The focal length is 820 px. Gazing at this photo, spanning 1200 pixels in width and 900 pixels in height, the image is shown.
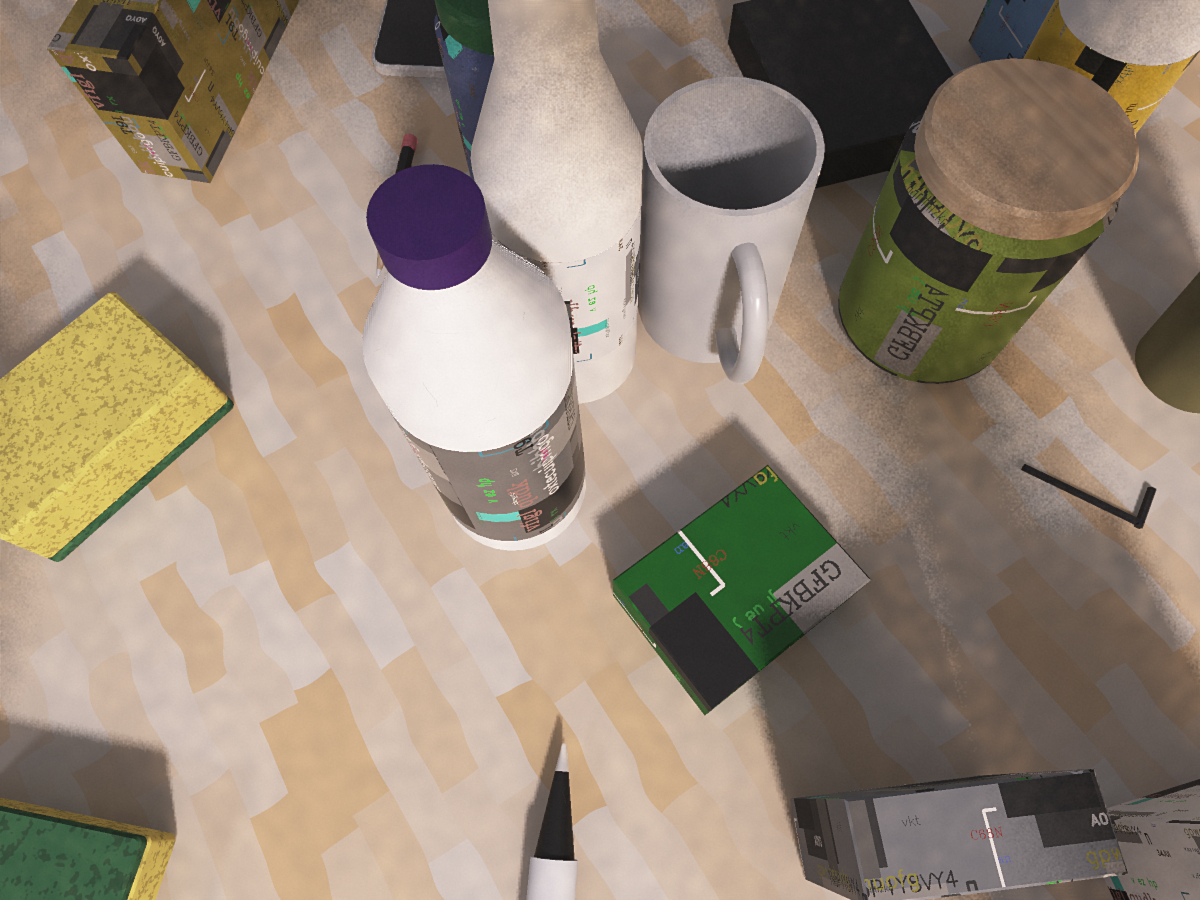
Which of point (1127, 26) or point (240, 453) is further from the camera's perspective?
point (240, 453)

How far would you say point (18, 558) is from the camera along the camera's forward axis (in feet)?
1.237

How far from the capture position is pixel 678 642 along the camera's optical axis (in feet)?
1.067

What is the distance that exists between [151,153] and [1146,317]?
52.7 centimetres

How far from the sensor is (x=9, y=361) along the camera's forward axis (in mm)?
418

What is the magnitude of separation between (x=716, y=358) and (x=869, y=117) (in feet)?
0.514

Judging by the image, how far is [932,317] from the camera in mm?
348

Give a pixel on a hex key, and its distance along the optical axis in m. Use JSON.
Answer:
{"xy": [1098, 502], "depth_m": 0.372}

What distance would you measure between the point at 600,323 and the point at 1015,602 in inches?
8.57

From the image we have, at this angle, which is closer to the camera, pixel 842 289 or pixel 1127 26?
pixel 1127 26

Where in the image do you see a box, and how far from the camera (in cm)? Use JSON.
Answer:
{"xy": [958, 836], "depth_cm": 24.5}

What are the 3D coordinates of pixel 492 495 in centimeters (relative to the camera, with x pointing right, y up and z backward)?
(-4.0, -1.7, -30.5)

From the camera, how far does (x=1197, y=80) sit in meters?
0.473

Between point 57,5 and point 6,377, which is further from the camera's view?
point 57,5

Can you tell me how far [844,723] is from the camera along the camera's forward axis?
34.1cm

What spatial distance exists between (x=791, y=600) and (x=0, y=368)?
0.404 meters

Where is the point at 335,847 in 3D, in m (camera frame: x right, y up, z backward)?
(-0.105, -0.158, -0.327)

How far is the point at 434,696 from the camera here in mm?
349

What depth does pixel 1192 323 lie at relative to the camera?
356 mm
